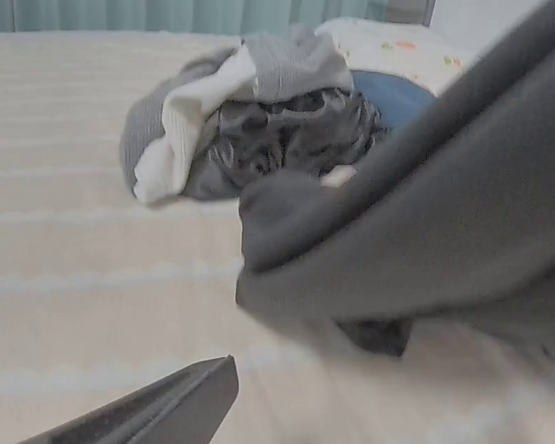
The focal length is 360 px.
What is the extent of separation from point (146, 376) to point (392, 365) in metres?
0.141

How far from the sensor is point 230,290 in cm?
25.6

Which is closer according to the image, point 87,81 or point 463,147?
point 463,147

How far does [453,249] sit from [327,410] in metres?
0.133

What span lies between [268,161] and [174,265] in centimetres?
13.6

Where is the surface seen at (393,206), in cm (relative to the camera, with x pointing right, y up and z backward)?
(3.3, 0.4, -10.1)

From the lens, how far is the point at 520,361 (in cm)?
19.5

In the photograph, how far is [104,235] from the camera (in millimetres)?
294

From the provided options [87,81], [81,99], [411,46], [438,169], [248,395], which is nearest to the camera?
[438,169]

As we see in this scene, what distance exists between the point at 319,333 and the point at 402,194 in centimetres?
15.1

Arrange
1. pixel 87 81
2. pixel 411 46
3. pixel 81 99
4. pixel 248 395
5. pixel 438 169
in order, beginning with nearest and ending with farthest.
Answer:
1. pixel 438 169
2. pixel 248 395
3. pixel 81 99
4. pixel 87 81
5. pixel 411 46

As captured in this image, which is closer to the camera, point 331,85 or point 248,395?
point 248,395

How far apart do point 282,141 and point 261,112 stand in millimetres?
43

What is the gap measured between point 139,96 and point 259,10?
1099mm

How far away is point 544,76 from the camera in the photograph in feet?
0.186

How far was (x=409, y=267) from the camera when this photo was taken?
0.108m

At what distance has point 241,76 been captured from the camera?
309 millimetres

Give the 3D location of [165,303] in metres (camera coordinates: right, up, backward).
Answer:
(-0.074, -0.053, -0.243)

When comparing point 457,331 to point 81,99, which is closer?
point 457,331

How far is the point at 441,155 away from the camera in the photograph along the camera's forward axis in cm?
8.4

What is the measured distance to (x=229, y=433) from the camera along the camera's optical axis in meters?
0.176

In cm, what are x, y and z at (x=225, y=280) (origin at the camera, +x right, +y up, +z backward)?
(-3.7, -4.1, -26.3)

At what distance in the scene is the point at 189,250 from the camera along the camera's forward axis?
287mm
